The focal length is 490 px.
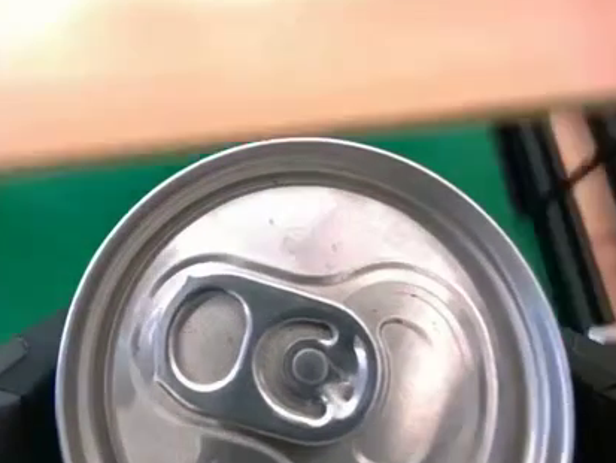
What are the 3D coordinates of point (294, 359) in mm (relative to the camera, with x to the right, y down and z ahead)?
(-2, 16, 62)

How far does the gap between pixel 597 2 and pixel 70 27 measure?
0.779 feet

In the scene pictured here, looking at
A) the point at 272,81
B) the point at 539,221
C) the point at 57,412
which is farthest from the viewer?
the point at 539,221

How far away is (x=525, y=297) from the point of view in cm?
6.8

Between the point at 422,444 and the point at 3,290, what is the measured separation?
0.35m

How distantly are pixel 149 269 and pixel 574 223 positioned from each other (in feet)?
1.07

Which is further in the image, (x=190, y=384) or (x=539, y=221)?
(x=539, y=221)

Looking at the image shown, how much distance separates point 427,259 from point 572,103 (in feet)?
0.58

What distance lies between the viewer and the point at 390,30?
0.22 m

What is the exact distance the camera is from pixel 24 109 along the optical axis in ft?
0.67

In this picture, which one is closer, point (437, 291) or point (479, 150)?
point (437, 291)

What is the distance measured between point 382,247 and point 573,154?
31.9 centimetres

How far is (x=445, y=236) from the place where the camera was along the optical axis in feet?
0.23

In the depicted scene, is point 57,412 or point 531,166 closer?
point 57,412

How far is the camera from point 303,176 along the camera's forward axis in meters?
0.07

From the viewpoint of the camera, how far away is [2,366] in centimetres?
6.0

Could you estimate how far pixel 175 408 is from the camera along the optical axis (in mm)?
60

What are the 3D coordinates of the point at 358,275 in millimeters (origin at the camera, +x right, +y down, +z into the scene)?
(7, 6, 68)

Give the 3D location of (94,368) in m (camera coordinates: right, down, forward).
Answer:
(-0.028, 0.018, 0.060)

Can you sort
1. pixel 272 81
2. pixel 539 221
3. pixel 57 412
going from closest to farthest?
pixel 57 412
pixel 272 81
pixel 539 221

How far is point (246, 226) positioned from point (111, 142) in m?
0.16

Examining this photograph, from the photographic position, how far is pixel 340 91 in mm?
209

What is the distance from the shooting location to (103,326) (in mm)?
61
